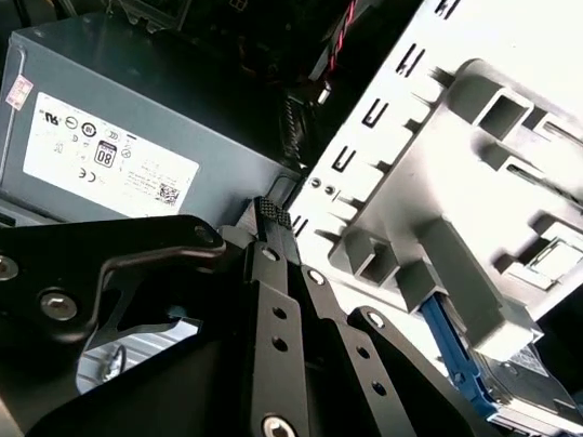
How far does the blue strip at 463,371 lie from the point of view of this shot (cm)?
It's roughly 31.4 centimetres from the lens.
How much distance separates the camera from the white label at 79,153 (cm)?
Maybe 20.3 centimetres.
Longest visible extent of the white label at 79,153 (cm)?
It's about 7.7 centimetres long.
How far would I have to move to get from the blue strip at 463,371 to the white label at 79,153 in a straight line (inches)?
About 11.8 inches, straight-line.
